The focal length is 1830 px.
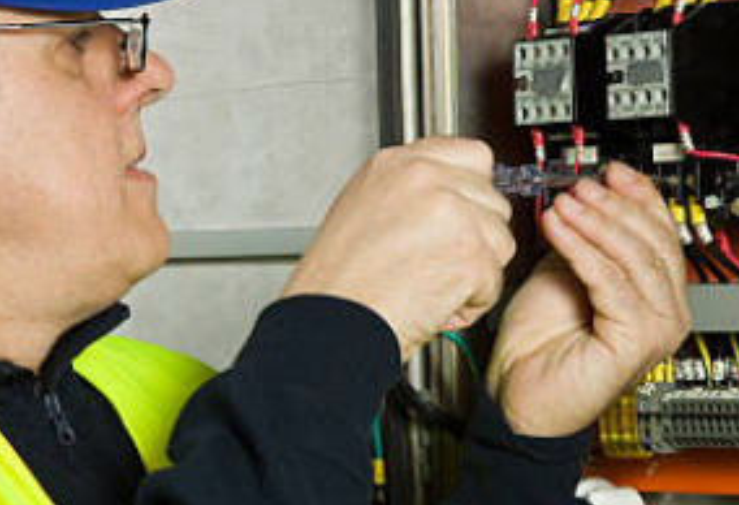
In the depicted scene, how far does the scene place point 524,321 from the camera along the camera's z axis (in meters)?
1.41

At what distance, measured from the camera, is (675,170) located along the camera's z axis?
1677mm

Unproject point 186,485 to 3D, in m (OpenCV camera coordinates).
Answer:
(-0.10, 0.12, 0.97)

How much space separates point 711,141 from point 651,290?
0.34 m

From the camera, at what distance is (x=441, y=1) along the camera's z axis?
1673 millimetres

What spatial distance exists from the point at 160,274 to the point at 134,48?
2.04ft

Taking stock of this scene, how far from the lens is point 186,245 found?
1.82 meters

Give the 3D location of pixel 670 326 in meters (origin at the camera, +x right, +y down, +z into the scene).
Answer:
(0.22, 0.05, 1.37)

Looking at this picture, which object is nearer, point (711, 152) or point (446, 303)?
point (446, 303)

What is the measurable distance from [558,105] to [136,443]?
557 millimetres

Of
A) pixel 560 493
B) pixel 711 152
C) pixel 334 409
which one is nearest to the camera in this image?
pixel 334 409

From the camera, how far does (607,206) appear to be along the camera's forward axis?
134 cm

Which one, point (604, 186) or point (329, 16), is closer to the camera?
point (604, 186)

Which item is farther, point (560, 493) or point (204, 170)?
point (204, 170)

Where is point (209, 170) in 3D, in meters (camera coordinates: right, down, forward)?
(-0.16, -0.08, 1.82)

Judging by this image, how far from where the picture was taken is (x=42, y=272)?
120 cm

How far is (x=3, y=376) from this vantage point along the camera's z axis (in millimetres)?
1202

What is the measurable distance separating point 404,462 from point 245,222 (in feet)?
0.93

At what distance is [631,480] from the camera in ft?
5.81

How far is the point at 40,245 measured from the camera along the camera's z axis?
1.19 metres

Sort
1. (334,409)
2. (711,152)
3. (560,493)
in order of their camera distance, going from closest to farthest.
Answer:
(334,409), (560,493), (711,152)

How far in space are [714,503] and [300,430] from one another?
2.83 feet

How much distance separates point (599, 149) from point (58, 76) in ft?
2.17
